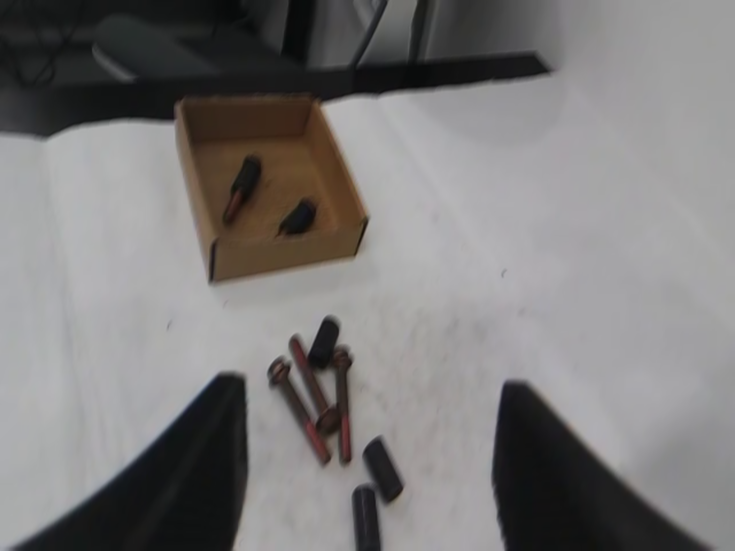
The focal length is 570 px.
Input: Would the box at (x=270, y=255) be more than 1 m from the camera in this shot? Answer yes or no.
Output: no
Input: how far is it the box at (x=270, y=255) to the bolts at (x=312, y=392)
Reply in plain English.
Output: ~0.110 m
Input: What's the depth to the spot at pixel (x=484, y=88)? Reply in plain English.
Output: Close to 0.743 m.
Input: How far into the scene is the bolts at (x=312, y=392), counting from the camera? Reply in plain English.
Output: Roughly 0.387 m from the viewpoint.
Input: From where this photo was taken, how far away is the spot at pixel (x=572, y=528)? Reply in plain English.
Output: Its depth is about 0.081 m.
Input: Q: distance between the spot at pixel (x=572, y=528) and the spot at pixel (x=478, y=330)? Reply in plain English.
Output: Roughly 0.395 m in a straight line.
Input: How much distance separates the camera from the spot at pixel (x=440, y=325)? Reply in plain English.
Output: It's roughly 0.463 m from the lens.
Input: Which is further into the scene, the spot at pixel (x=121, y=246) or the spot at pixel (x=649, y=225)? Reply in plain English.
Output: My answer is the spot at pixel (x=649, y=225).
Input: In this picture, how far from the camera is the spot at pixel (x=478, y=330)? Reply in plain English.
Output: Looks like 0.471 m.
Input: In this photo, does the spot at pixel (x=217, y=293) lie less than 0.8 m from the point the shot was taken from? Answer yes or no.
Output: yes
